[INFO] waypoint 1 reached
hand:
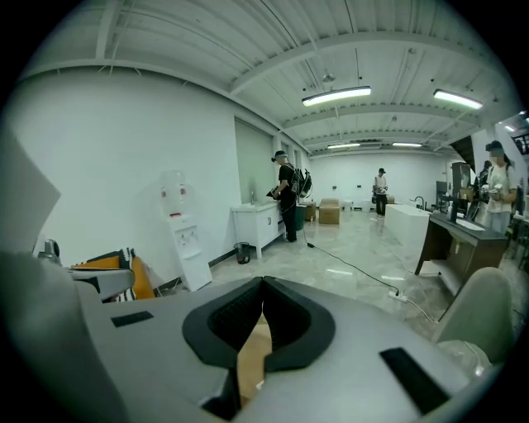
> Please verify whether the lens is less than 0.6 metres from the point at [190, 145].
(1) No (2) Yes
(1)
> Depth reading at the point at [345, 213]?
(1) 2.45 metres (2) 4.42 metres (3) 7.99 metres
(2)
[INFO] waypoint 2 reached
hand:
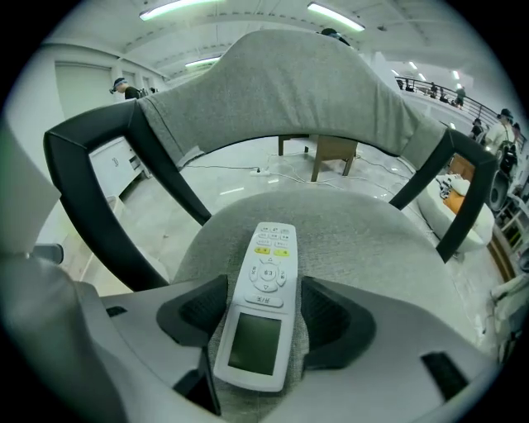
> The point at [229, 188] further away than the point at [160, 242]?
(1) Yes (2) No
(1)
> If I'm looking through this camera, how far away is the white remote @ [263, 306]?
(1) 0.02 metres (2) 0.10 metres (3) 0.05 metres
(2)
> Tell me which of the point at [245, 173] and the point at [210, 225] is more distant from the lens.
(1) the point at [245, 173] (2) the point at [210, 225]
(1)
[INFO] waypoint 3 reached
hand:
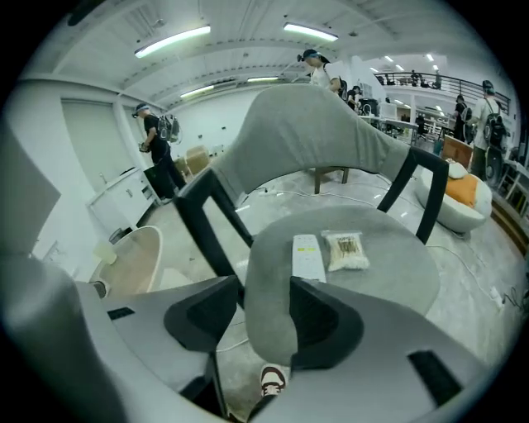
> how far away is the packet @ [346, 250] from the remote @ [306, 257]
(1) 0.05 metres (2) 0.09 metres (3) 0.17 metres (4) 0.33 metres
(2)
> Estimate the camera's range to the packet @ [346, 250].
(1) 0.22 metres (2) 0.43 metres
(1)
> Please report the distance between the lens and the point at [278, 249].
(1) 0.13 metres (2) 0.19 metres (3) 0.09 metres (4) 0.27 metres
(4)
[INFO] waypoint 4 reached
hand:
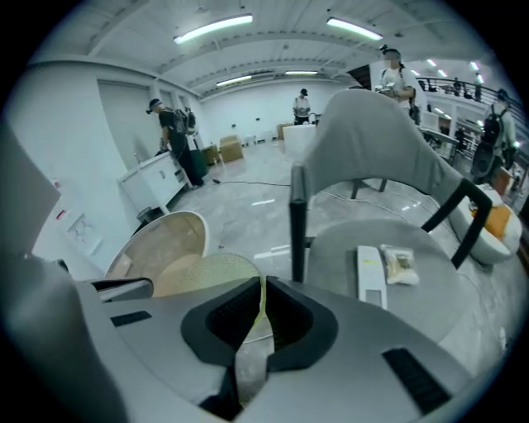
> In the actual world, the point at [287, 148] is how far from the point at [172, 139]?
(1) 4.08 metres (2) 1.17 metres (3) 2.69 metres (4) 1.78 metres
(3)
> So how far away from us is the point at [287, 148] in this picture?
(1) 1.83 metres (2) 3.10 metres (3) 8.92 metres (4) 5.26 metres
(2)
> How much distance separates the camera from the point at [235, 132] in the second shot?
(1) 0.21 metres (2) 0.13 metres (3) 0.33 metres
(1)
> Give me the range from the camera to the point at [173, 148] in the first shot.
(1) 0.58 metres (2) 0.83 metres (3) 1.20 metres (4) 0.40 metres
(3)
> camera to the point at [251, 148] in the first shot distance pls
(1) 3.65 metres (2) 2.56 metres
(2)
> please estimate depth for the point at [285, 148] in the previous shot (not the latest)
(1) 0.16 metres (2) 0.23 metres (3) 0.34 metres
(3)
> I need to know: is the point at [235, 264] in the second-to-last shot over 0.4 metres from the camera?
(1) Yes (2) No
(1)
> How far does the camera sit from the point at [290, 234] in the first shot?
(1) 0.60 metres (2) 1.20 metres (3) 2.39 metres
(3)
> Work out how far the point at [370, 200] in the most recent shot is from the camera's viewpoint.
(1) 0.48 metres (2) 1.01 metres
(2)
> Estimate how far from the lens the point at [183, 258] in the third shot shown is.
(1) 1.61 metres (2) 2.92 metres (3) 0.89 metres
(3)
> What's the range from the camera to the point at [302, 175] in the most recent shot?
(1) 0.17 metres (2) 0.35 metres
(1)
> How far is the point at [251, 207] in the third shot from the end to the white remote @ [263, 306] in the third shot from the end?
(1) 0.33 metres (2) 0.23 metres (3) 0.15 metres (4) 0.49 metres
(3)
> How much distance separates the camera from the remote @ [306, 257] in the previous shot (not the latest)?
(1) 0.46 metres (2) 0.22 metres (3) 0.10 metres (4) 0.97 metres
(2)
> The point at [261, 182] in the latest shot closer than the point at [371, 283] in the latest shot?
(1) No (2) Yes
(1)
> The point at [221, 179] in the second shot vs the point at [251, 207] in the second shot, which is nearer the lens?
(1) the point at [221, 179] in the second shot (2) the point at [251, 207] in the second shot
(2)
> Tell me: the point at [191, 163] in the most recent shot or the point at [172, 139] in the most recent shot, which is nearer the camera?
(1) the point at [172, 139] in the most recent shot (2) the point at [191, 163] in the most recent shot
(1)
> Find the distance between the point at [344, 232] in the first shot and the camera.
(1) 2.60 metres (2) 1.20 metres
(1)
